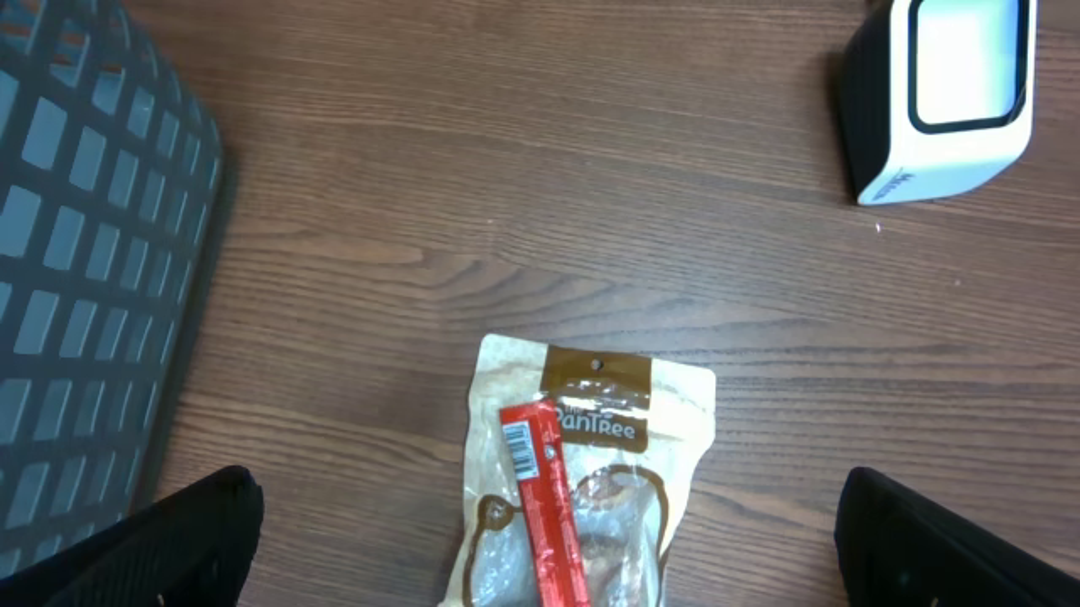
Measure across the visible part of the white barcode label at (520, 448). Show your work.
Real span: about 3.3 cm
Endpoints: (515, 424), (527, 480)
Span in pixels = sqrt((527 - 515)^2 + (480 - 424)^2) = 57 px
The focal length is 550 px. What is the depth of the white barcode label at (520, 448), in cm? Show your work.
Distance = focal length * real span / span in pixels = 550 * 3.3 / 57 = 31.8 cm
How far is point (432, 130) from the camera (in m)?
0.395
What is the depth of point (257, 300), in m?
0.371
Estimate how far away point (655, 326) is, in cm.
37.1
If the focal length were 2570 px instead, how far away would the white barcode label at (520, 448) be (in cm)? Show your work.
Distance = focal length * real span / span in pixels = 2570 * 3.3 / 57 = 148.8 cm
